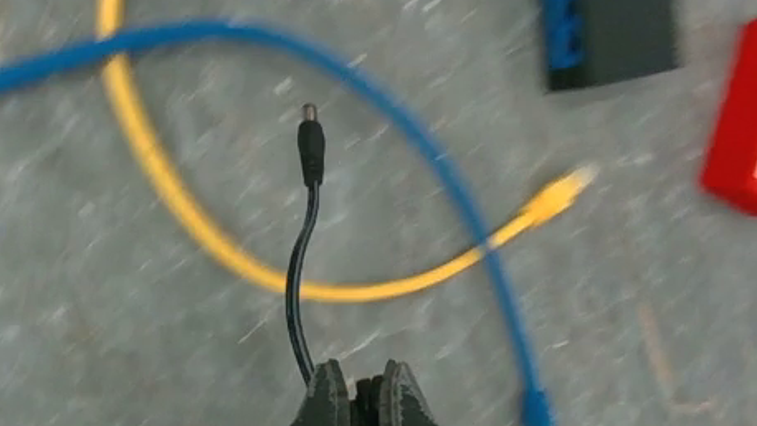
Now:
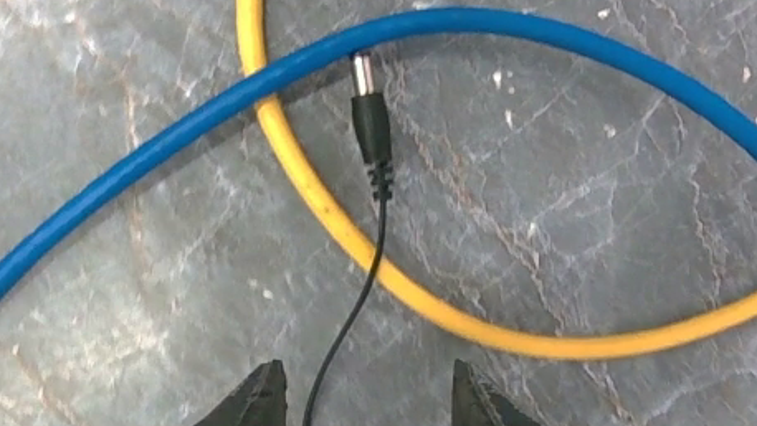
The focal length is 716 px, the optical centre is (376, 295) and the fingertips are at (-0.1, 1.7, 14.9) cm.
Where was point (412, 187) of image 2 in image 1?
[210, 151]
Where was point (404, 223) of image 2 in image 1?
[201, 176]
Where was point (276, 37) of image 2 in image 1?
[132, 11]
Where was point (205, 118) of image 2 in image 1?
[69, 57]
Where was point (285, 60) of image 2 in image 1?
[140, 30]
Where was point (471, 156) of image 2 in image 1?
[256, 137]
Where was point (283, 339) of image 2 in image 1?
[92, 249]
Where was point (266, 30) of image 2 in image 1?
[126, 4]
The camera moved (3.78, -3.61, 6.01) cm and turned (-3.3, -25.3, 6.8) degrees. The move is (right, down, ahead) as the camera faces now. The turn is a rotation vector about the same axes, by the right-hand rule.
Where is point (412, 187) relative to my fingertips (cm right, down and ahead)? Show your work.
Same point in image 1: (210, 151)
Lens distortion: small
With the camera's turn undone = (210, 151) rotated by (3.3, 25.3, -6.8) degrees = (512, 110)
Parallax in x = 512 − 412 = 100 px
Pixels from centre = 512 − 376 = 136 px
Depth = (focal length × move right − pixels from centre × move ahead) / parallax = (716 × 3.78 − 136 × 6.01) / 100 = (2706.48 − 817.36) / 100 = 1889.12 / 100 = 18.9 cm
Right of the camera = (x − centre x) × depth / focal length = (412 − 376) × 18.9 / 716 = 1.0 cm
Down from the camera = (y − centre y) × depth / focal length = (187 − 295) × 18.9 / 716 = -2.9 cm
Offset = (right, down, depth) − fingertips = (1.0, -2.9, 18.9) − (-0.1, 1.7, 14.9) = (1.1, -4.6, 4.0) cm
Between the fingers? no
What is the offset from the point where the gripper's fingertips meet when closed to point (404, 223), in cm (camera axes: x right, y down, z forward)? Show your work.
Same point in image 1: (201, 176)
Lens distortion: small
With the camera's turn undone = (201, 176) rotated by (3.3, 25.3, -6.8) degrees = (506, 137)
Parallax in x = 506 − 404 = 102 px
Pixels from centre = 506 − 376 = 130 px
Depth = (focal length × move right − pixels from centre × move ahead) / parallax = (716 × 3.78 − 130 × 6.01) / 102 = (2706.48 − 781.3) / 102 = 1925.18 / 102 = 18.9 cm
Right of the camera = (x − centre x) × depth / focal length = (404 − 376) × 18.9 / 716 = 0.7 cm
Down from the camera = (y − centre y) × depth / focal length = (223 − 295) × 18.9 / 716 = -1.9 cm
Offset = (right, down, depth) − fingertips = (0.7, -1.9, 18.9) − (-0.1, 1.7, 14.9) = (0.8, -3.6, 4.0) cm
Between the fingers? no
